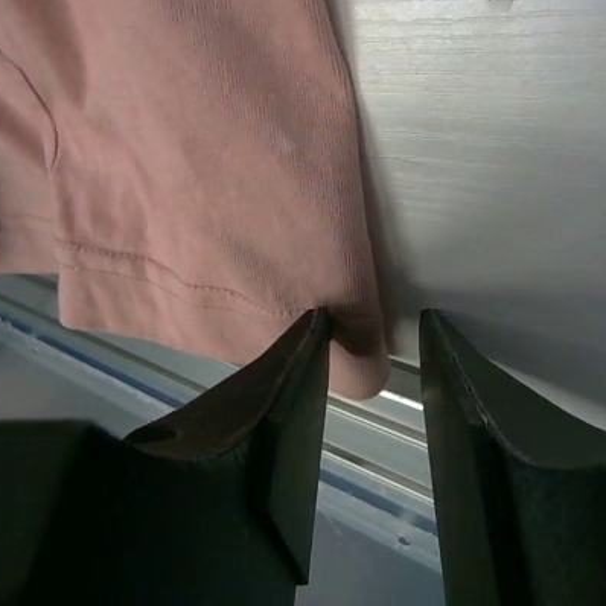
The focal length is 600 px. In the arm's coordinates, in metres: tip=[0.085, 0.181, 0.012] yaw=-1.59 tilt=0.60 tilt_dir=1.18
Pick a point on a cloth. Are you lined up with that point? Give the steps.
Cloth: at (111, 57)
Where the gripper would land if lowered straight down: (373, 322)
Offset right in the image: about -0.073 m
Offset up in the image: about 0.055 m
Image right, in the arm's axes = (cos(yaw), sin(yaw)) = (cos(-1.59), sin(-1.59)) = (-0.019, -1.000)
Image up, in the arm's axes = (-sin(yaw), cos(yaw)) = (1.000, -0.019)
Move = offset right * image right + offset up * image up = -0.073 * (-0.019, -1.000) + 0.055 * (1.000, -0.019) = (0.056, 0.072) m
Target = tip + move = (0.085, 0.181) + (0.056, 0.072) = (0.141, 0.253) m
Length of the move = sqrt(0.056^2 + 0.072^2) = 0.091 m
Lined up (within 0.02 m)? 0.091 >= 0.02, so no
